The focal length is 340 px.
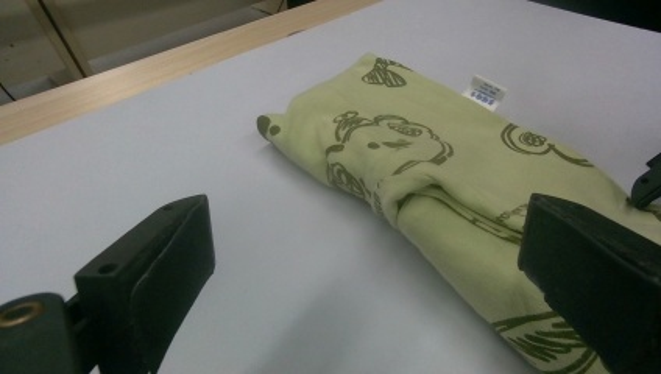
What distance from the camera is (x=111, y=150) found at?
0.222 meters

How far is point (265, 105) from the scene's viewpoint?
0.260 metres

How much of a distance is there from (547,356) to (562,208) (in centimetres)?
7.2

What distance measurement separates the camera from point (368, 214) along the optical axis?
7.48 inches

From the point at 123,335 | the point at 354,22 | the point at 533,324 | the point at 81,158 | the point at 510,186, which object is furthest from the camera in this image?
the point at 354,22

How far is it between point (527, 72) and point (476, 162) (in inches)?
7.16

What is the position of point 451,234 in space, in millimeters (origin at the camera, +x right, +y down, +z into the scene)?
(49, 20, 138)

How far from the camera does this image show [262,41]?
38.4 cm

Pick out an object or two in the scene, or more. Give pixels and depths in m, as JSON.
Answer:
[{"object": "cloth", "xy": [435, 179], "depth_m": 0.142}]

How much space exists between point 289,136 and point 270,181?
1.17 inches

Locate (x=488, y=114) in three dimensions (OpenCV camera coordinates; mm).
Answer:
(102, -47, 218)

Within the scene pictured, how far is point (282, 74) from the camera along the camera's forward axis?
11.51 inches

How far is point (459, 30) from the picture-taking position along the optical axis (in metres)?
0.360

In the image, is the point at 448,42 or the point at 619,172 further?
the point at 448,42

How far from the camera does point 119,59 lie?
1.321 meters

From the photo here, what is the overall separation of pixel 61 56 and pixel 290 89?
1208 mm

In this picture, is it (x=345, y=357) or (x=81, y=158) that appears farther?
(x=81, y=158)

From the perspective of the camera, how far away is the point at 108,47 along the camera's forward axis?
1.171 metres
